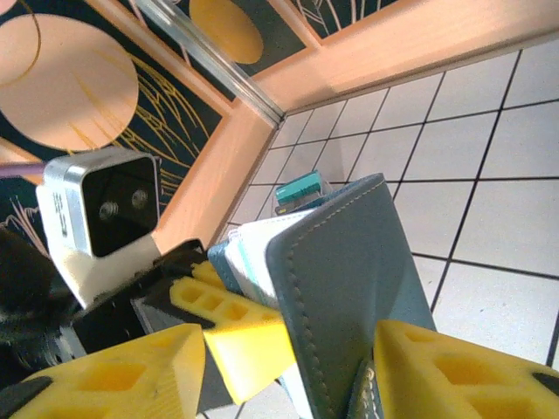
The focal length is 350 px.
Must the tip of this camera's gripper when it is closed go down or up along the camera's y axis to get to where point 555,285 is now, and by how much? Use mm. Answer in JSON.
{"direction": "down", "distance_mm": 25}

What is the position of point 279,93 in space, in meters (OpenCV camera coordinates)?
(0.000, -0.292, 0.843)

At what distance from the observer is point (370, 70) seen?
635 millimetres

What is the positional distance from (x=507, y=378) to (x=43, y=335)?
8.80 inches

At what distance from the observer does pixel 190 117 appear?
0.800 metres

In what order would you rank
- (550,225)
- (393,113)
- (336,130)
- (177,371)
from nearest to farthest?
(177,371)
(550,225)
(393,113)
(336,130)

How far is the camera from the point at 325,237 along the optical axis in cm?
9.2

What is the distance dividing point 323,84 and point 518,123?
1.402 ft

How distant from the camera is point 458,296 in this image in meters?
0.332

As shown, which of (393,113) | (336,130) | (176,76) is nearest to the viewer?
(393,113)

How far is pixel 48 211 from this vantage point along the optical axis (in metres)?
0.151

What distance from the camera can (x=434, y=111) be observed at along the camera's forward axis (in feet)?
1.601

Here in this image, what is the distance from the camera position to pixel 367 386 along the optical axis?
9.1 centimetres

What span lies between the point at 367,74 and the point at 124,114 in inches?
19.62

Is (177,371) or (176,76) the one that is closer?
(177,371)

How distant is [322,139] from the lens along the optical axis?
2.186 feet

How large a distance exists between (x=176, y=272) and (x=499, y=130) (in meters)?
0.398

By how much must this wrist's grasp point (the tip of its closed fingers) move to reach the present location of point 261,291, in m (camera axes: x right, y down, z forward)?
(-0.009, -0.004, 0.040)

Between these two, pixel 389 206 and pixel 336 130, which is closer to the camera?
pixel 389 206

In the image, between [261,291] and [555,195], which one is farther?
[555,195]

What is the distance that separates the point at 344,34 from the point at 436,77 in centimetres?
17.7

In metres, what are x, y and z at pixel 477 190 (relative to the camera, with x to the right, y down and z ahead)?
(0.218, -0.025, 0.376)

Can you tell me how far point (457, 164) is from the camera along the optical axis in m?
0.413

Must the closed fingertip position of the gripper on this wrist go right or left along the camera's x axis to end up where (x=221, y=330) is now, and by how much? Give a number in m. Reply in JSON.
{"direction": "left", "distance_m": 0.023}

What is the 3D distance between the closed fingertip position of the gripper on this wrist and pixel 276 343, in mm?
39

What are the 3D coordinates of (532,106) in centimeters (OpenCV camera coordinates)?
(28.3, -12.0, 38.2)

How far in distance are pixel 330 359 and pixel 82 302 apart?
13.2cm
